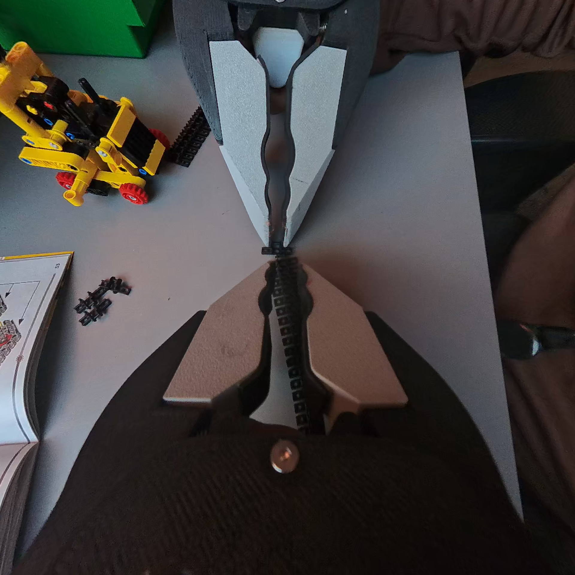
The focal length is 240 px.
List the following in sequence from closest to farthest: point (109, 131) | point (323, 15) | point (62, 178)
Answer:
point (323, 15)
point (109, 131)
point (62, 178)

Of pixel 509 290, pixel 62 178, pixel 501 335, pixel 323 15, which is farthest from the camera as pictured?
pixel 509 290

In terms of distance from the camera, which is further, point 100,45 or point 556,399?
point 100,45

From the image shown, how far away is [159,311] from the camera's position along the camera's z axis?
0.522 feet

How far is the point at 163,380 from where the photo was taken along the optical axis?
0.226 feet

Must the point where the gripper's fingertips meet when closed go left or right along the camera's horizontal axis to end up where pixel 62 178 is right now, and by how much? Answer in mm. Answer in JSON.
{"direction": "left", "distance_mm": 157}

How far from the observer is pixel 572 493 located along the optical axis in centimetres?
17.4

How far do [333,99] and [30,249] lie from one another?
224 mm

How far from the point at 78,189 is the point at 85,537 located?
0.195 meters

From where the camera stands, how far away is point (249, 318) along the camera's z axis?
91mm

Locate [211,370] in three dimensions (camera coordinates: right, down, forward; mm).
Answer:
(-23, 25, 72)

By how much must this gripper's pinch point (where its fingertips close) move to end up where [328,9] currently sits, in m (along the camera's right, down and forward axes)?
(0.018, -0.106, -0.047)

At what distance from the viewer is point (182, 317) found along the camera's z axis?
0.158 metres

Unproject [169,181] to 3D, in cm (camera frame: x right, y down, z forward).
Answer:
(-9.1, -8.2, 18.6)

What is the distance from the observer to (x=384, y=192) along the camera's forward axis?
18.0 centimetres

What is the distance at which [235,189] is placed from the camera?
0.602 ft

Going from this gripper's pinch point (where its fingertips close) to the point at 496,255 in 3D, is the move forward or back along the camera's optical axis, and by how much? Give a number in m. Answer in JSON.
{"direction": "forward", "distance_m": 0.123}

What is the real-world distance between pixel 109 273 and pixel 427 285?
21.6 centimetres

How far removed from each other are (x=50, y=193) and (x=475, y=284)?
0.315 metres

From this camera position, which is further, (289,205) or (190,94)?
(190,94)

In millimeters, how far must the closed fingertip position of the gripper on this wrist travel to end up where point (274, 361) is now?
61

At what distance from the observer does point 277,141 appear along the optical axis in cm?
19.4

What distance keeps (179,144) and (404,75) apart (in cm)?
20.1

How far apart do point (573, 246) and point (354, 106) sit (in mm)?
218

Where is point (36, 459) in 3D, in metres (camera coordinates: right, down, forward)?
(-0.143, 0.098, 0.137)

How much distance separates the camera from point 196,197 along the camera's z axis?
7.17 inches

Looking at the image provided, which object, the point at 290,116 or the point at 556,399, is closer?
the point at 290,116
